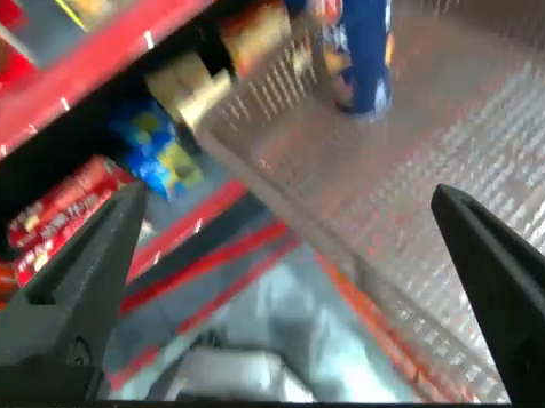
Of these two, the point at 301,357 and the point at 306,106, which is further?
the point at 301,357

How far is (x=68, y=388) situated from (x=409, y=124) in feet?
1.395

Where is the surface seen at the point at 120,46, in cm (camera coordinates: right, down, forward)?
(-17.0, -17.8, 41.7)

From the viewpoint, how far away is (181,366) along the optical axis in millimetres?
1063

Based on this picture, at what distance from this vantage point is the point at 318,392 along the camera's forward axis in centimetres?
101.7

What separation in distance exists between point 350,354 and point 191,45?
0.860 meters

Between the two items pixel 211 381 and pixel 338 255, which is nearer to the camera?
pixel 338 255

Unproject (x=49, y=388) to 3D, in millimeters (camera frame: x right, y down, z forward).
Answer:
(-36, 30, 60)

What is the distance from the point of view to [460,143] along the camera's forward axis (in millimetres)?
403

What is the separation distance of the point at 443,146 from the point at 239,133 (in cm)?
22.1

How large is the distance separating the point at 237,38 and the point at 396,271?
50.8 cm

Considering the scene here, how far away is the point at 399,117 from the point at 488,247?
1.189 ft

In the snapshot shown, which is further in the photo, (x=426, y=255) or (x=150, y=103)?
(x=150, y=103)

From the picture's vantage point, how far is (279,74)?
419 mm

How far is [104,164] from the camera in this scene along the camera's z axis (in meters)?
0.704

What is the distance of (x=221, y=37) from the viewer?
0.688 meters

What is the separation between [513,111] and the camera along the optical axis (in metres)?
0.402

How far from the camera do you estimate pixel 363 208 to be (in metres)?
0.405

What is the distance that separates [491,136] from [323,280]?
749 mm

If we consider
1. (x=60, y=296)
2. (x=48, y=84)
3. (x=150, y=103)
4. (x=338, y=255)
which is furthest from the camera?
(x=150, y=103)

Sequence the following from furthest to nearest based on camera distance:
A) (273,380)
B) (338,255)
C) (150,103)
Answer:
(273,380) → (150,103) → (338,255)

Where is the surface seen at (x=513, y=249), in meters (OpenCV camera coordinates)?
(0.060, 0.011, 0.095)

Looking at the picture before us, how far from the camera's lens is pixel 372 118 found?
0.435 m
